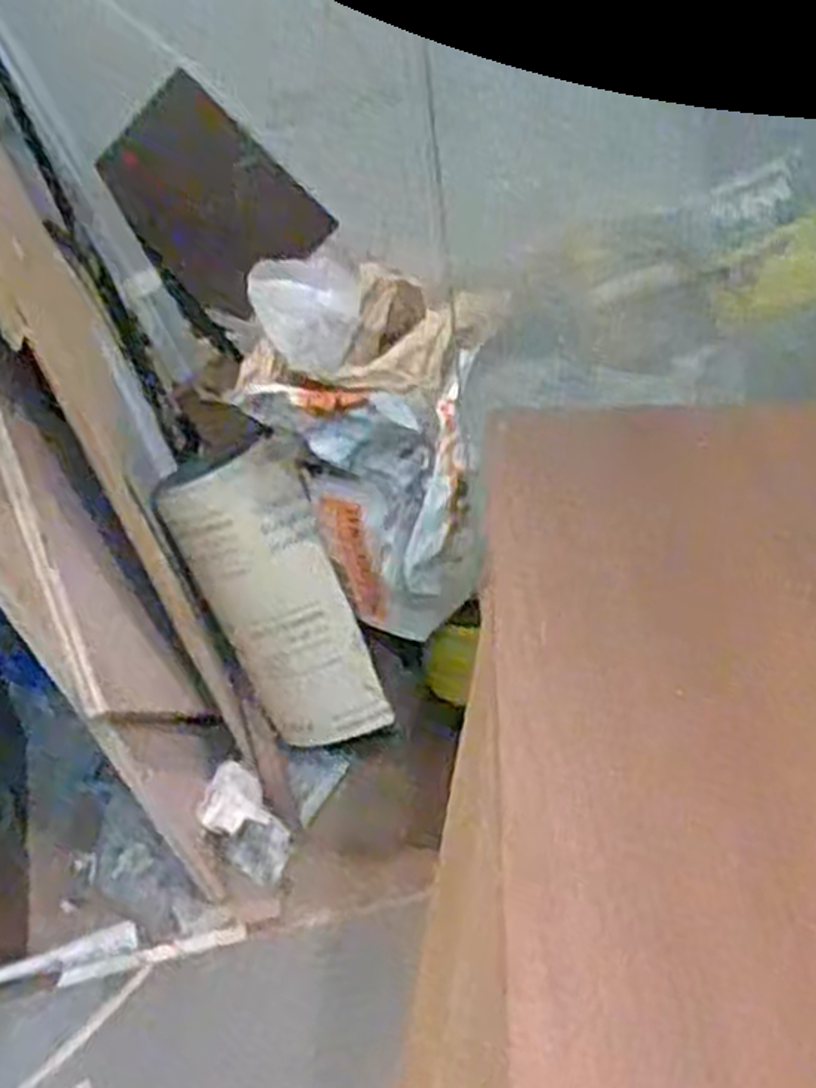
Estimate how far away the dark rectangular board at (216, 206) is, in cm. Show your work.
Endpoints: (153, 92), (312, 253)
Physical size ≈ 31.5 cm
Size in pixels = √((312 − 153)² + (253 − 92)²) = 226 px
Focal length ≈ 1140 px
Distance from the camera = focal length × physical size ÷ size in pixels = 1140 × 31.5 ÷ 226 = 158.9 cm
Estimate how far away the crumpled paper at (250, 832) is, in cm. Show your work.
Endpoints: (212, 775), (283, 878)
Physical size ≈ 12.9 cm
Size in pixels = √((283 − 212)² + (878 − 775)²) = 125 px
Distance from the camera = focal length × physical size ÷ size in pixels = 1140 × 12.9 ÷ 125 = 117.6 cm
